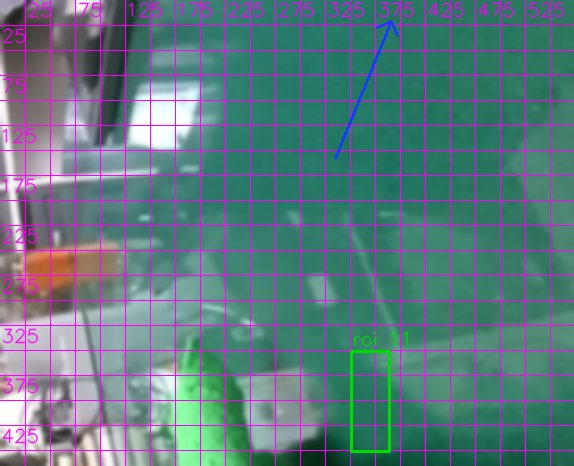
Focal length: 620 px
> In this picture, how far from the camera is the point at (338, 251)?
166 millimeters.
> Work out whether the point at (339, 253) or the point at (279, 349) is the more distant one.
The point at (279, 349).
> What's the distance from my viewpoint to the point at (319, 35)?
164 millimeters.
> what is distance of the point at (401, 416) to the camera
144 millimeters.
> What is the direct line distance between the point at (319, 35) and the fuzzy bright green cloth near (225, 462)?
113 millimeters.
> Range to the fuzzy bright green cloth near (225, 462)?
140 millimeters.
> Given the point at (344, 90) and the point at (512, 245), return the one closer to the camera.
The point at (512, 245).
